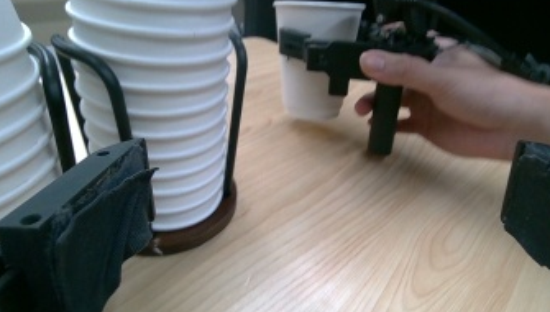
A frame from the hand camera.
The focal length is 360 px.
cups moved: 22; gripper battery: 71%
Depth of the holder @ column 196, row 227 from the viewer? A rough figure will do.
=> 245 millimetres
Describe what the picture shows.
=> Stacks of white cups stand in a holder on a light wooden table, while a hand works a black gripper around another white cup.
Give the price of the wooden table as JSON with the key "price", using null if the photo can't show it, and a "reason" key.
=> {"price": null, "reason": "The photo can't show what the table cost."}
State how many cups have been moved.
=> 22 cups
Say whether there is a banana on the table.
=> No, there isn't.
